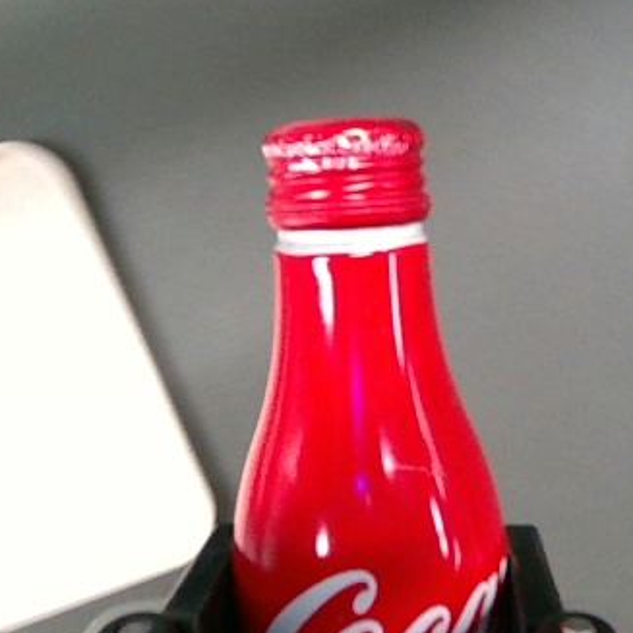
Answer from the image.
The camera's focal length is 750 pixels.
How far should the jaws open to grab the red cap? My estimate is 1.6 cm.
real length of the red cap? It measures roughly 2.4 cm.
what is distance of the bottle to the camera The depth is 11.3 cm.
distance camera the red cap The camera is 11.2 cm from the red cap.
